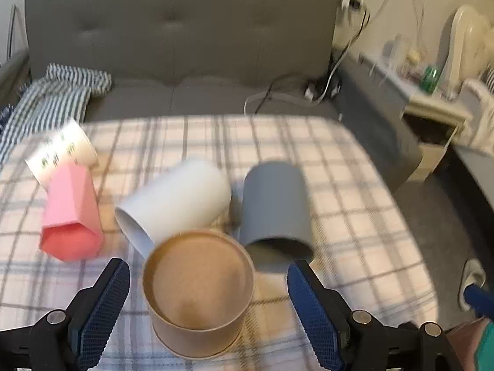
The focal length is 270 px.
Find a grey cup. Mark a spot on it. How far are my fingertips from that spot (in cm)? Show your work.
Where the fingertips would meet: at (207, 263), depth ≈ 13.1 cm
Grey cup: at (277, 211), depth ≈ 22.9 cm
Forward = object depth − fingertip depth = 22.9 − 13.1 = 9.8 cm
Right of the fingertips ≈ 6.1 cm
Down from the fingertips ≈ -1.9 cm
Distance = √(forward² + right² + down²) = √(9.8² + 6.1² + (-1.9)²) = 11.7 cm
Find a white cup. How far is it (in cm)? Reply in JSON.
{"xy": [174, 202], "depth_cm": 23.4}
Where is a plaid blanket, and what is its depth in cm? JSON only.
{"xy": [327, 174], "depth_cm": 36.0}
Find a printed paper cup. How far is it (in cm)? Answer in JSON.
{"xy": [62, 156], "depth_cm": 28.8}
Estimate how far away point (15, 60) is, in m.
0.761
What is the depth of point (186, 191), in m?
0.243
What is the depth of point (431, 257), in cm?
81.3
